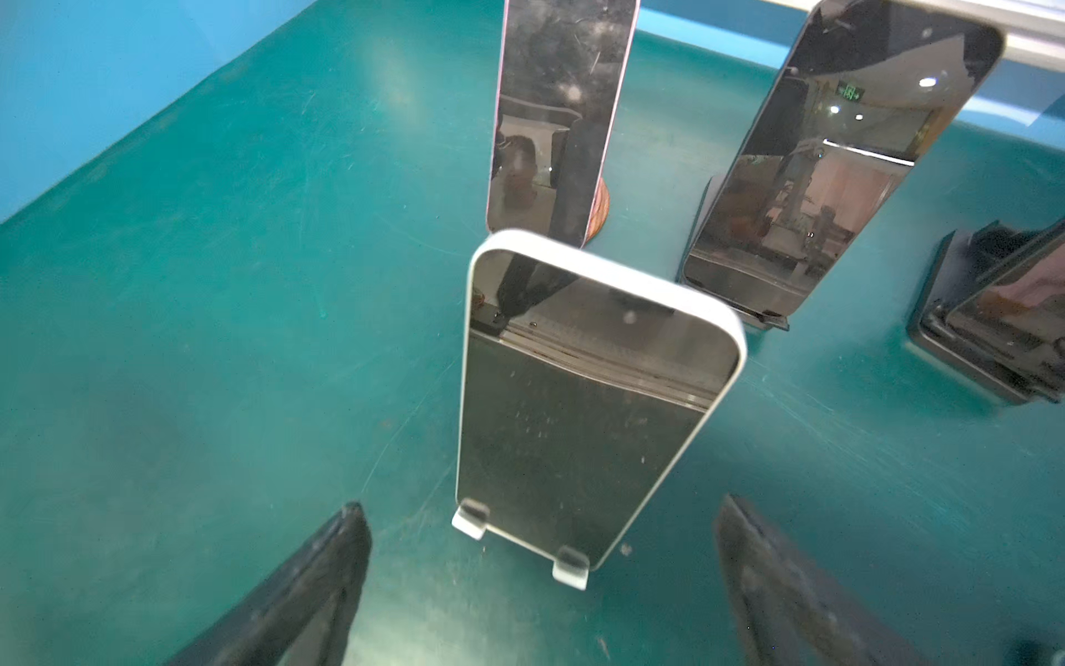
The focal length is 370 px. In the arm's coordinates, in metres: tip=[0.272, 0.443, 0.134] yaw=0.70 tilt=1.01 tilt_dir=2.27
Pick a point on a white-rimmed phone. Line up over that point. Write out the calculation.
White-rimmed phone: pixel (588, 404)
Going straight down, the gripper lands at: (530, 549)
Gap right in the picture: about 0.019 m
Gap up in the picture: about 0.038 m
Picture right, in the arm's axes = (cos(yaw), sin(yaw)) = (cos(0.70), sin(0.70)) = (0.765, 0.644)
Picture up, in the arm's axes = (-sin(yaw), cos(yaw)) = (-0.644, 0.765)
Move = gap right * picture right + gap up * picture up = 0.019 * (0.765, 0.644) + 0.038 * (-0.644, 0.765) = (-0.010, 0.041) m
New position = tip + move = (0.272, 0.443) + (-0.010, 0.041) = (0.262, 0.484) m
Distance to move = sqrt((-0.010)^2 + 0.041^2) = 0.042 m
Already lined up (within 0.02 m)? 0.042 >= 0.02, so no
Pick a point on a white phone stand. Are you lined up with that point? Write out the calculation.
White phone stand: pixel (570, 568)
Going straight down, the gripper lands at: (530, 549)
Gap right in the picture: about 0.019 m
Gap up in the picture: about -0.007 m
Picture right, in the arm's axes = (cos(yaw), sin(yaw)) = (cos(0.70), sin(0.70)) = (0.765, 0.644)
Picture up, in the arm's axes = (-sin(yaw), cos(yaw)) = (-0.644, 0.765)
Move = gap right * picture right + gap up * picture up = 0.019 * (0.765, 0.644) + (-0.007) * (-0.644, 0.765) = (0.019, 0.007) m
New position = tip + move = (0.272, 0.443) + (0.019, 0.007) = (0.291, 0.450) m
Distance to move = sqrt(0.019^2 + 0.007^2) = 0.02025 m
Lined up (within 0.02 m)? 0.02025 >= 0.02, so no
